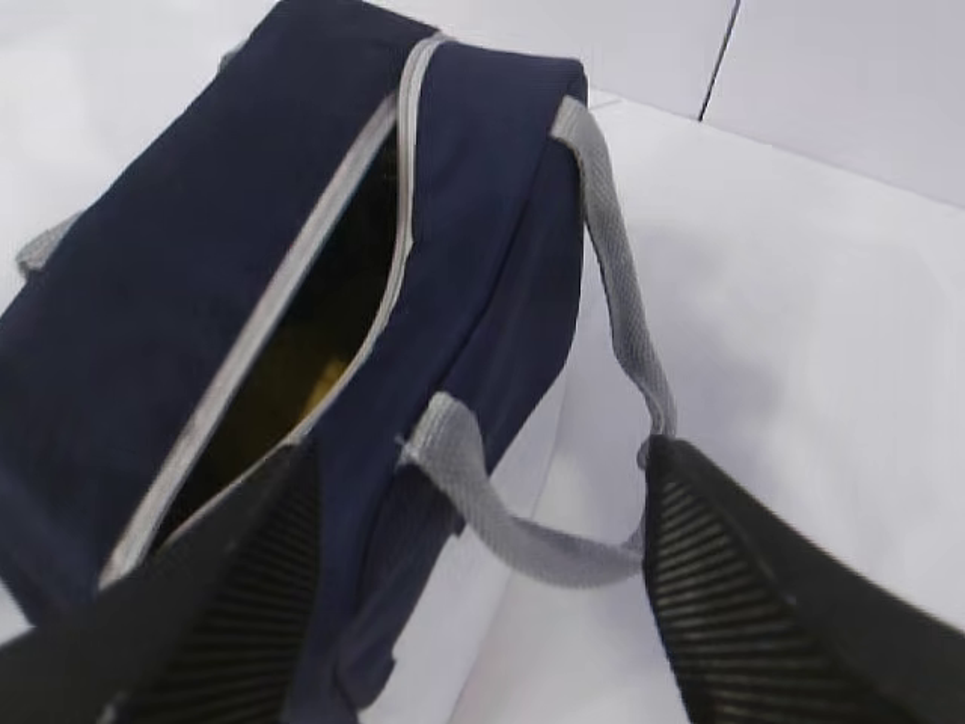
**Should a rope on the bag seen at column 263, row 543 be pulled leftwards to centre it in the frame?
[A] yes
[B] no**
B

**Once the photo is flipped left to right, which side of the frame holds the bag seen at column 263, row 543, right or left?
[A] right
[B] left**
A

